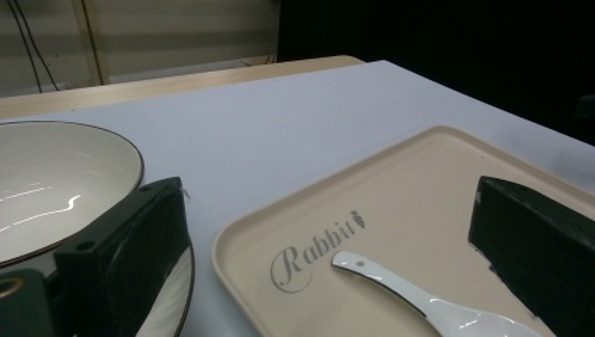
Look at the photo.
**Estimate the camera's range to the point at (181, 281). I need it in cm. A rough figure will do.**
16cm

**How far off is the point at (31, 69) from whoever took this picture, in cm? A rough figure will do.**
104cm

**Please report the distance between the lens and the point at (66, 98). I need it in cm. A rough figure will do.**
37cm

**distance camera the point at (37, 117)
I need it in cm. A rough figure will do.**
30cm

**Compute the depth of the point at (253, 216) in camera coordinates. I need it in cm. A rough figure will do.**
23cm

**Depth of the point at (348, 236) from the viewer, in cm? A rough figure will do.**
24cm

**Estimate how far from the lens the point at (112, 68) is. I need it in cm. A rough figure will do.**
125cm

